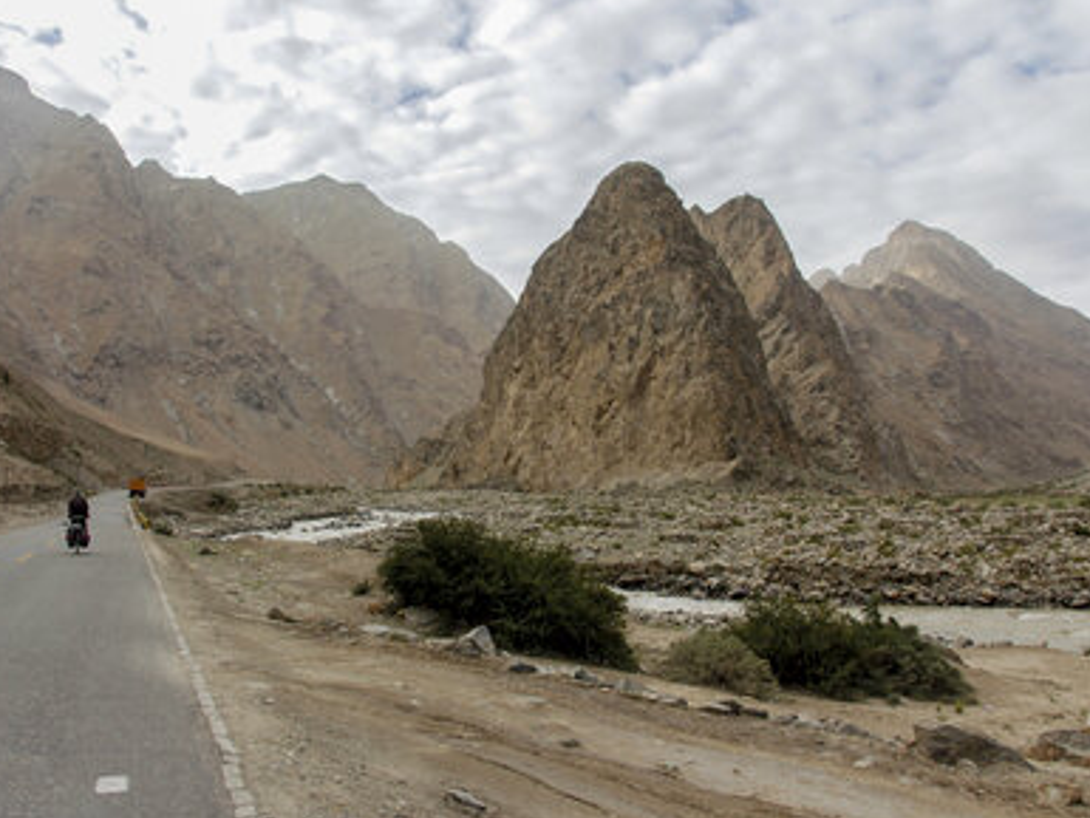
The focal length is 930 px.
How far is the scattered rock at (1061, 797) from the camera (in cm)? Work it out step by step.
Opposite edges: (1037, 795), (1084, 795)
True size: about 36.2 cm
Size in pixels = 1084 - 1037 = 47 px
Depth = focal length * true size / size in pixels = 930 * 36.2 / 47 = 716.3 cm
